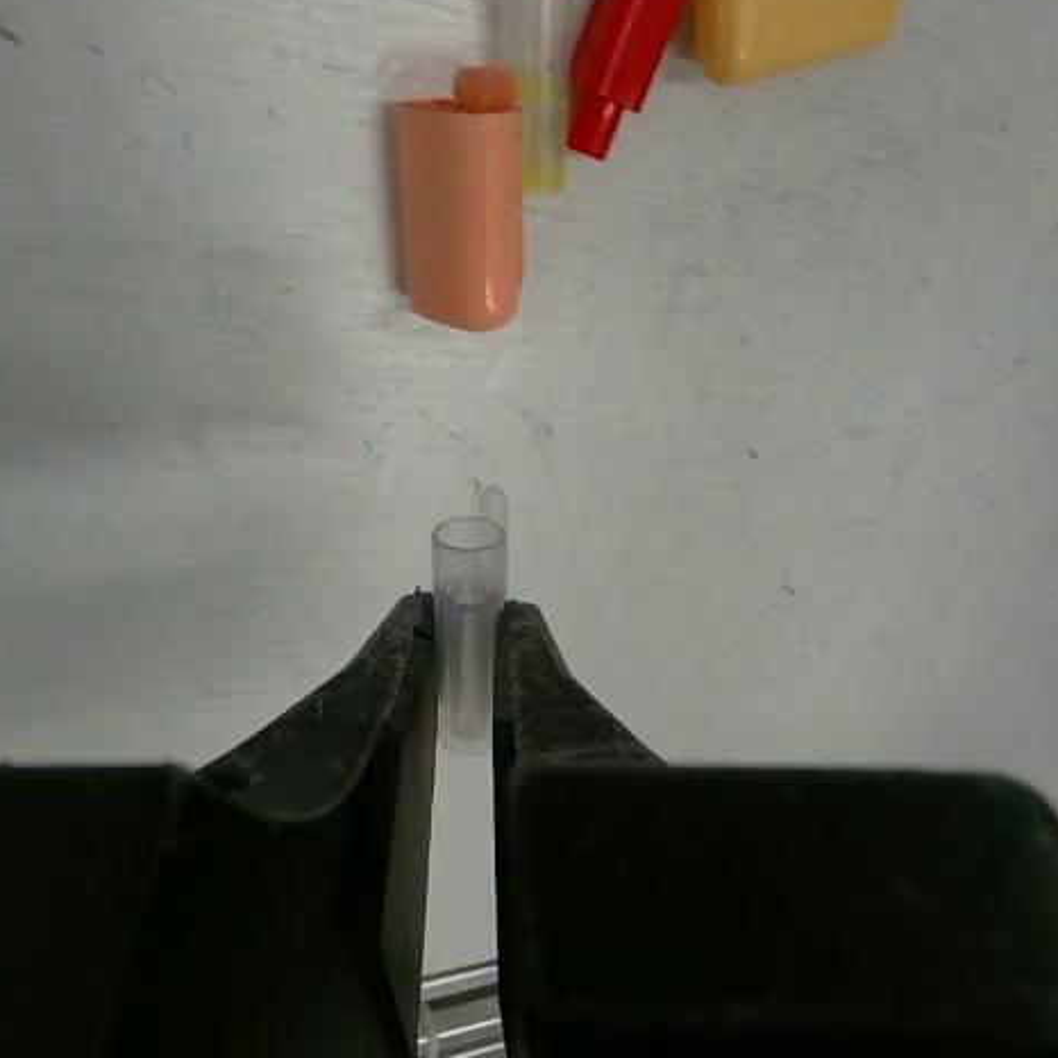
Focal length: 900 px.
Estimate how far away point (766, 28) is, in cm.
16.3
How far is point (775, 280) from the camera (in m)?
0.216
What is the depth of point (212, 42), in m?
0.147
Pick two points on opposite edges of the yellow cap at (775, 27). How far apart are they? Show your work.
Physical size ≈ 4.2 cm
Edge pixels: (686, 27), (893, 27)
Size in the image = 893 - 686 = 207 px
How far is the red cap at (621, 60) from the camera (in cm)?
16.5
